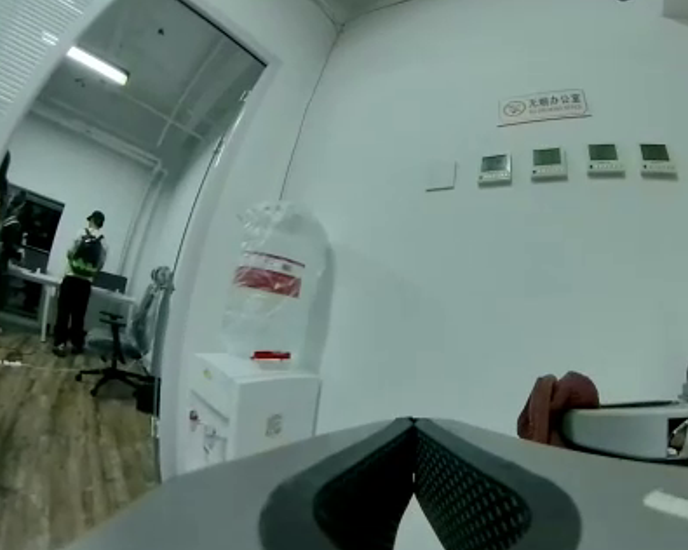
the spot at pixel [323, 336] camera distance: 0.838 meters
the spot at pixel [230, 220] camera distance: 1.241 meters
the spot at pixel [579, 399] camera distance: 0.123 meters
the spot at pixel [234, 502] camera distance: 0.053 meters
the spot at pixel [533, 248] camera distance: 0.475 meters
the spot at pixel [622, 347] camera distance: 0.305 meters
